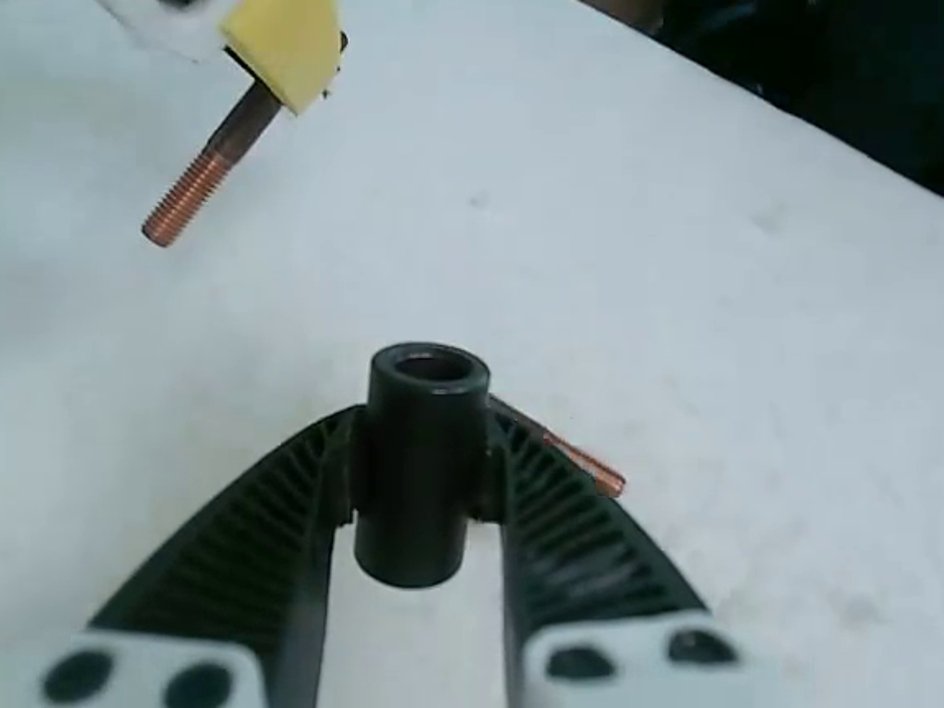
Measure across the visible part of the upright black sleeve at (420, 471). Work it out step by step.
Physical size ≈ 4.2 cm
Edge pixels: (417, 587), (425, 342)
Apparent size = √((425 − 417)² + (587 − 342)²) = 245 px
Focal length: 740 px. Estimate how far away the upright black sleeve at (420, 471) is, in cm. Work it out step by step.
Depth = focal length × physical size ÷ apparent size = 740 × 4.2 ÷ 245 = 12.7 cm
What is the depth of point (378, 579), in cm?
12.8
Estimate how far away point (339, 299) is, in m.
0.290
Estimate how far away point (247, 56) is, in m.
0.152
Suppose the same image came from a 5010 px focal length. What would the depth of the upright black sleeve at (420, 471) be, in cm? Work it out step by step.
Depth = focal length × physical size ÷ apparent size = 5010 × 4.2 ÷ 245 = 85.9 cm
